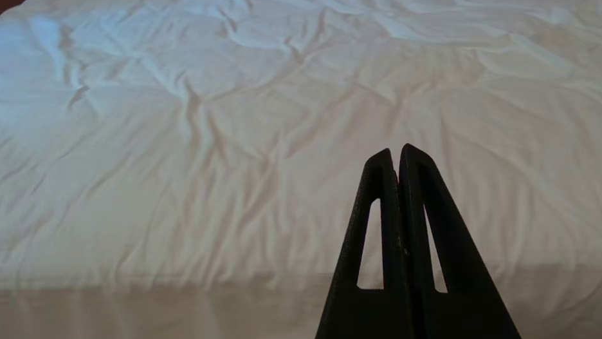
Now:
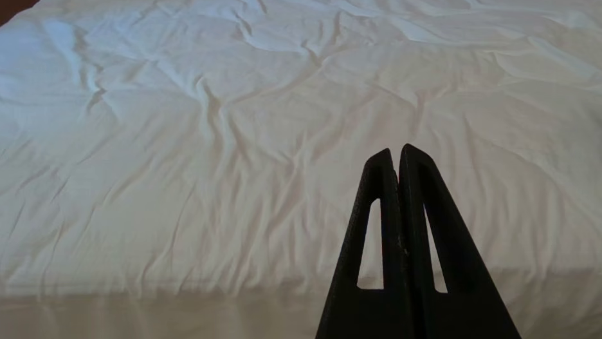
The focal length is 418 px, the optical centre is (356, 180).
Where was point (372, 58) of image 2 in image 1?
[354, 56]
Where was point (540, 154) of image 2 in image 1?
[514, 150]
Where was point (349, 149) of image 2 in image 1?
[325, 146]
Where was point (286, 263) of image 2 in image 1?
[258, 257]
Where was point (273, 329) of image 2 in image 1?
[247, 323]
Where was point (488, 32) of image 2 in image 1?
[471, 29]
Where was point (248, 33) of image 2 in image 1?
[233, 30]
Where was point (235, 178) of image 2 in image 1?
[211, 174]
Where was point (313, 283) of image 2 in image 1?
[284, 277]
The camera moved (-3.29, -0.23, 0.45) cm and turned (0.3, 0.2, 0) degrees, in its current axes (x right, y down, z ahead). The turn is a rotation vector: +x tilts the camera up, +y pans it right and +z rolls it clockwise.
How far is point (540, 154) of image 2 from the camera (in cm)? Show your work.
Same point in image 1: (514, 150)
Lens distortion: small
Corrected for the turn = (514, 150) rotated by (-0.3, -0.2, 0) degrees = (512, 152)
Parallax in x = 512 - 540 = -28 px
Pixels from centre = 512 - 356 = 156 px
Depth = (focal length * move right - pixels from centre * move ahead) / parallax = (418 * (-3.29) - 156 * 0.45) / (-28) = (-1375.22 - 70.2) / (-28) = -1445.42 / (-28) = 51.6 cm
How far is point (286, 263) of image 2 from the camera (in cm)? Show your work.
Same point in image 1: (258, 257)
Lens distortion: small
Corrected for the turn = (258, 257) rotated by (-0.3, -0.2, 0) degrees = (256, 259)
Parallax in x = 256 - 286 = -30 px
Pixels from centre = 256 - 356 = -100 px
Depth = (focal length * move right - pixels from centre * move ahead) / parallax = (418 * (-3.29) - (-100) * 0.45) / (-30) = (-1375.22 - (-45)) / (-30) = -1330.22 / (-30) = 44.3 cm
